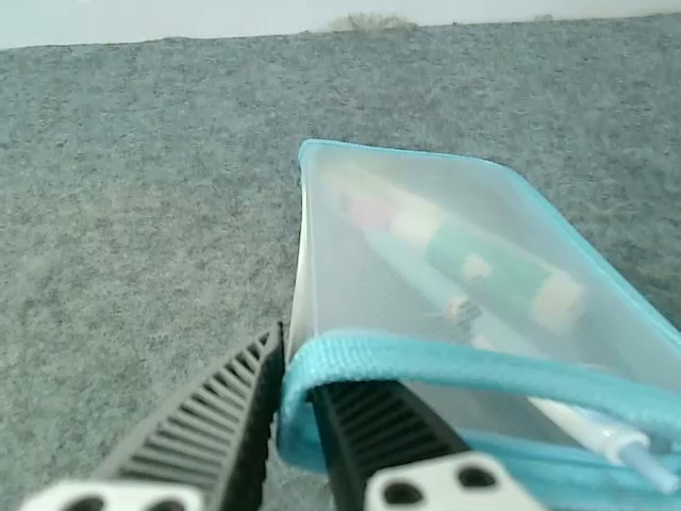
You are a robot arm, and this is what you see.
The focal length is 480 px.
[request] 30 centimetres: is the marker seen at 468,267 farther than that from the camera? Return a boolean.
[reply] false
[request] Please tell me the depth of pixel 626,234 as seen from the camera. Give it in centimeters. Roughly is fine. Leave out the unit.
[reply] 27
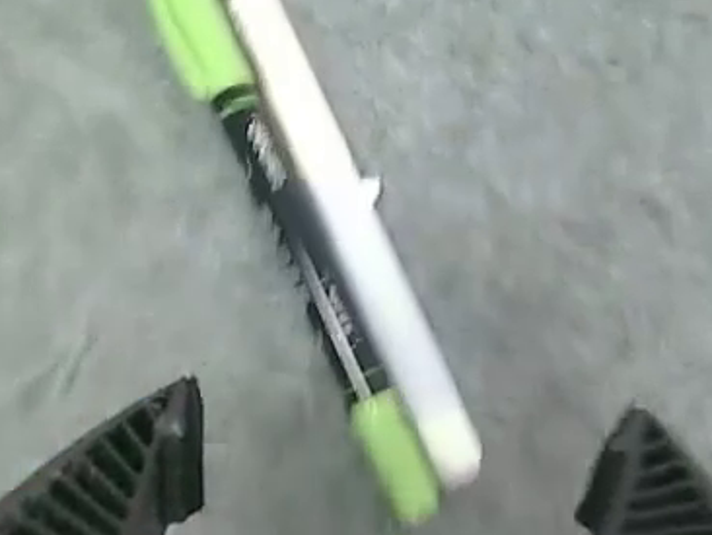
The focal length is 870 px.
[request] 9 centimetres: is the pens seen at 290,205 farther than that from the camera? Return a boolean.
[reply] true
[request] Please tell me the depth of pixel 12,4 as seen from the camera. Give it in centimeters. Roughly is fine. Leave out the unit.
[reply] 20
